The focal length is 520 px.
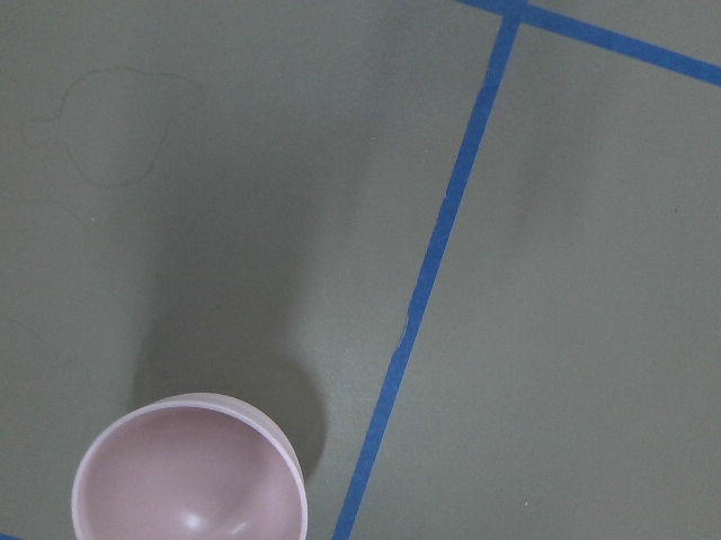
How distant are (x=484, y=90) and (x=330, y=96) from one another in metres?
0.088

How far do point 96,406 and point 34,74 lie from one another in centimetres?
19.9

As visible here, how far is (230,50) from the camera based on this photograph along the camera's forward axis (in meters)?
0.294

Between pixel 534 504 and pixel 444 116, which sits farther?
pixel 534 504

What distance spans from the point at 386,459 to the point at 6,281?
9.99 inches

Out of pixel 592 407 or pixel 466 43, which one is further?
pixel 592 407

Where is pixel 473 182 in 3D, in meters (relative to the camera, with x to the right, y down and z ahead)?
(0.066, -0.050, 0.302)

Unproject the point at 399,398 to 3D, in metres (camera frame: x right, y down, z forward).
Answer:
(0.024, 0.080, 0.317)

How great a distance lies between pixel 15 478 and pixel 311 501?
0.187 meters

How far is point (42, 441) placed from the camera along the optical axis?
1.054ft

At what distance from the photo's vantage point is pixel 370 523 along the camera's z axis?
0.326m

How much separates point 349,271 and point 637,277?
170 mm

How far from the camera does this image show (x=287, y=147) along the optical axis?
11.81 inches

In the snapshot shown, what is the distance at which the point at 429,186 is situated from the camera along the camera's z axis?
302 millimetres

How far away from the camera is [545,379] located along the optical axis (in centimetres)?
31.5

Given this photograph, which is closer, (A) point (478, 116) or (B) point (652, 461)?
(A) point (478, 116)

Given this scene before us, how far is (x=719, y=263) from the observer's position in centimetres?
30.7

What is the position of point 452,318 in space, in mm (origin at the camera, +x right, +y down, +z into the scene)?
(55, 30, 311)

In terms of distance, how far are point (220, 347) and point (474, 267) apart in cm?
16.0

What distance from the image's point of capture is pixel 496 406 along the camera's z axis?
317 millimetres

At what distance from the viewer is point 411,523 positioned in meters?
0.325
